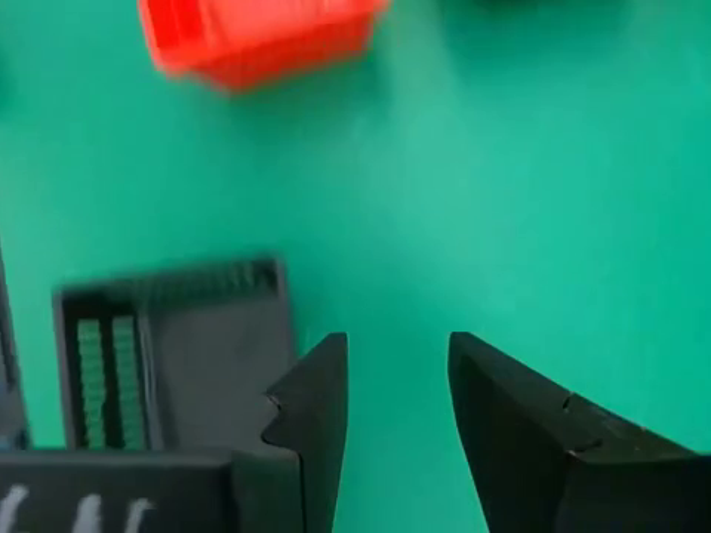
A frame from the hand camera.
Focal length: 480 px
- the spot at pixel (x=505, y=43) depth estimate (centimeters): 27
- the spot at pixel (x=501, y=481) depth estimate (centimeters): 8
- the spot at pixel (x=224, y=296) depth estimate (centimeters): 27
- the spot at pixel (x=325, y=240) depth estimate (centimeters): 27
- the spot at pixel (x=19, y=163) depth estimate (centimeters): 29
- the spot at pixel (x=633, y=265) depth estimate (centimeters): 25
